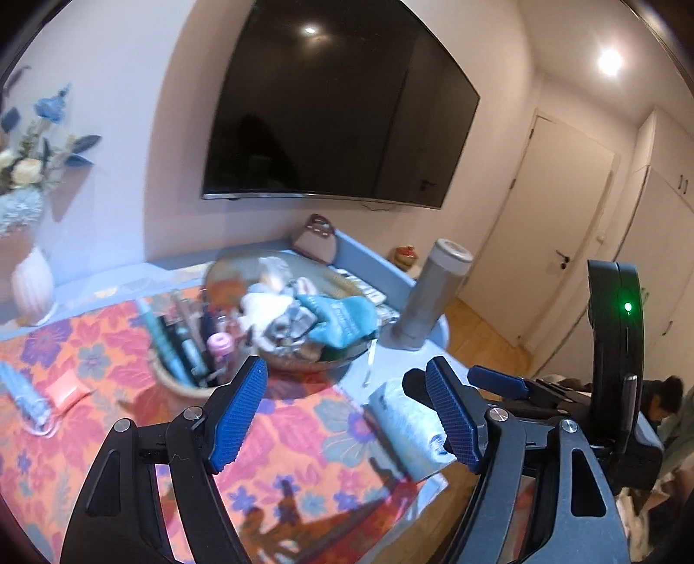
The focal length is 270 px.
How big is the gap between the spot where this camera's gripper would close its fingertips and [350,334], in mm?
191

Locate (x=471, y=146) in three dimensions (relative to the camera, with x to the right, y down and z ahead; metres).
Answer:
(0.661, -0.744, 1.128)

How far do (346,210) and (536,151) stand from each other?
6.901 ft

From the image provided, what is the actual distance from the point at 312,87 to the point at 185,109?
235 mm

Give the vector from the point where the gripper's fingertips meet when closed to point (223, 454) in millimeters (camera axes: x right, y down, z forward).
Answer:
(-38, 17, -64)

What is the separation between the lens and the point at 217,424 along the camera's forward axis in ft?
0.23

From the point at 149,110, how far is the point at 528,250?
2551 mm

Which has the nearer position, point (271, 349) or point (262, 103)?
point (271, 349)

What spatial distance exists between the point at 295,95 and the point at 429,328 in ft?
1.58

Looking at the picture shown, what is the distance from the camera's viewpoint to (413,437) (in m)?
0.26

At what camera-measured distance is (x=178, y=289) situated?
0.40 meters

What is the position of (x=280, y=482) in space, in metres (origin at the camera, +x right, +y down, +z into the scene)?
(-0.066, 0.200, 0.219)

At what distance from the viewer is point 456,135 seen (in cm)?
81.7

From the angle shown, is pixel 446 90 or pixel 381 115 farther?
pixel 446 90

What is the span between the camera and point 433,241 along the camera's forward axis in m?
1.47

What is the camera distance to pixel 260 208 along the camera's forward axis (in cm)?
58.9

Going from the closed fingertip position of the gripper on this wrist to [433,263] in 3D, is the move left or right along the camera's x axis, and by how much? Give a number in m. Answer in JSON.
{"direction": "right", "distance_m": 0.142}

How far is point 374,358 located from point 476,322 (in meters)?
2.29

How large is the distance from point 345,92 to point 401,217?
0.70 metres

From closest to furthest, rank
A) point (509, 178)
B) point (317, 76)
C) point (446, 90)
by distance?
point (317, 76) < point (446, 90) < point (509, 178)

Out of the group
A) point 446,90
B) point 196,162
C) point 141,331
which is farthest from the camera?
point 446,90

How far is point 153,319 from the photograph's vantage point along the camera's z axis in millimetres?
167

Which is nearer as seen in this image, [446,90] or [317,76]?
[317,76]

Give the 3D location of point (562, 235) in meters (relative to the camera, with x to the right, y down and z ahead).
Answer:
(1.833, -0.452, 1.649)

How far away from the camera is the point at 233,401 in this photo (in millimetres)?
84

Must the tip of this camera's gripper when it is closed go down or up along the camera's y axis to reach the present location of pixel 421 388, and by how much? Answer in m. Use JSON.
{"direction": "down", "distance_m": 0.025}

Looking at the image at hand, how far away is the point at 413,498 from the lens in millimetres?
236
